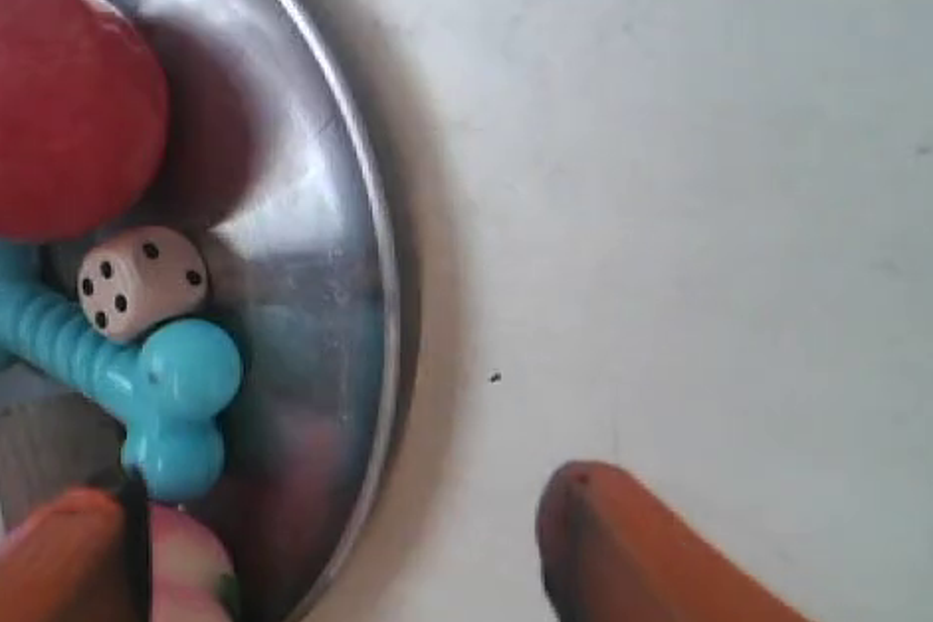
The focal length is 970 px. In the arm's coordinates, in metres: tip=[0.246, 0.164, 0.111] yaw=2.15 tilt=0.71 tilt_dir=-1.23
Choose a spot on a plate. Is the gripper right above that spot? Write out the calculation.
Plate: at (311, 242)
Spot straight below the gripper: (725, 347)
Gap right in the picture ≈ -0.110 m
Gap up in the picture ≈ 0.012 m
Picture right, in the arm's axes = (cos(yaw), sin(yaw)) = (cos(2.15), sin(2.15)) = (-0.547, 0.837)
Picture up, in the arm's axes = (-sin(yaw), cos(yaw)) = (-0.837, -0.547)
Move = gap right × picture right + gap up × picture up = -0.110 × (-0.547, 0.837) + 0.012 × (-0.837, -0.547) = (0.050, -0.099) m
Goal = tip + move = (0.246, 0.164) + (0.050, -0.099) = (0.296, 0.065) m
Distance to move = √(0.050² + (-0.099)²) = 0.111 m
Lined up (within 0.02 m)? 0.111 ≥ 0.02, so no
